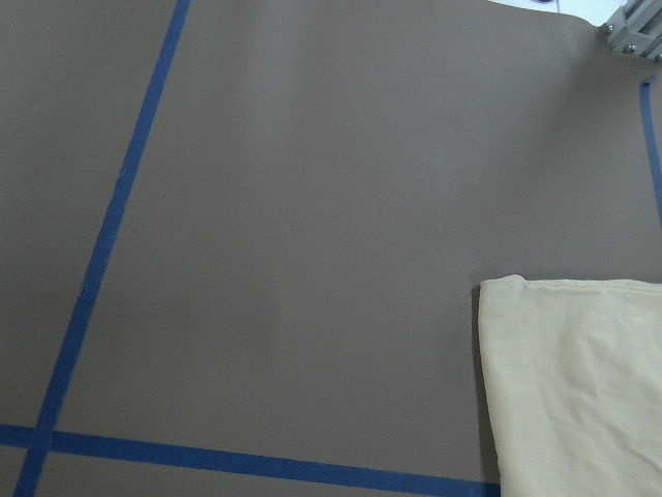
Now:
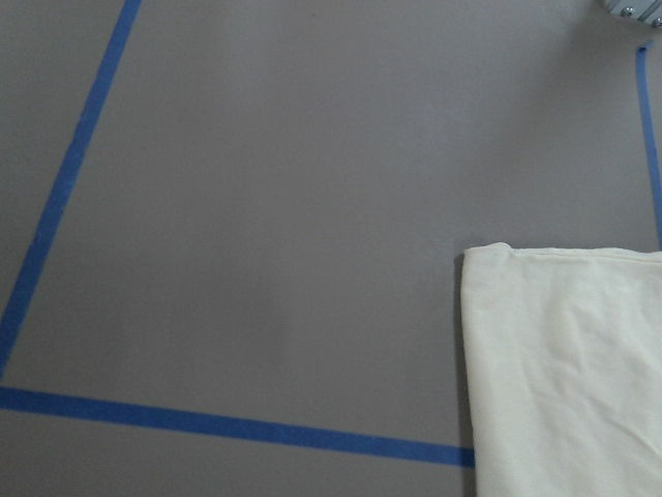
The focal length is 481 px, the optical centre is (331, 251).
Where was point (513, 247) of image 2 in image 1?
[527, 279]
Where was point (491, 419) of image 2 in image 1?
[512, 449]
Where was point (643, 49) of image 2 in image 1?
[647, 84]
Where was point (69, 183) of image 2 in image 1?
[112, 237]
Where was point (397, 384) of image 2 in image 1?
[421, 417]
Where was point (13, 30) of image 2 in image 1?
[56, 95]
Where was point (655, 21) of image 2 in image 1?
[657, 56]
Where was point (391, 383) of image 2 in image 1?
[415, 417]
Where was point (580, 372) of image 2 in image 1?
[596, 400]
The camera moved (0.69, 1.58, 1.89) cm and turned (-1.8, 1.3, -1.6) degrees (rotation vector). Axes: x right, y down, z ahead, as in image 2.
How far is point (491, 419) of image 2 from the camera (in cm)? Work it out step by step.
In image 1: (512, 449)
Lens distortion: small
With the camera's turn undone = (512, 449) rotated by (1.8, -1.3, 1.6) degrees = (492, 435)
Shift in y = 435 - 419 = 16 px
Pixels from centre = 435 - 251 = 184 px
Depth = (focal length * move down - pixels from centre * move ahead) / shift = (481 * 1.58 - 184 * 1.89) / 16 = (759.98 - 347.76) / 16 = 412.22 / 16 = 25.8 cm
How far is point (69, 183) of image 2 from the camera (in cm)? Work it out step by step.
In image 1: (112, 237)
Lens distortion: small
With the camera's turn undone = (112, 237) rotated by (1.8, -1.3, 1.6) degrees = (99, 215)
Shift in y = 215 - 183 = 32 px
Pixels from centre = 215 - 251 = -36 px
Depth = (focal length * move down - pixels from centre * move ahead) / shift = (481 * 1.58 - (-36) * 1.89) / 32 = (759.98 - (-68.04)) / 32 = 828.02 / 32 = 25.9 cm
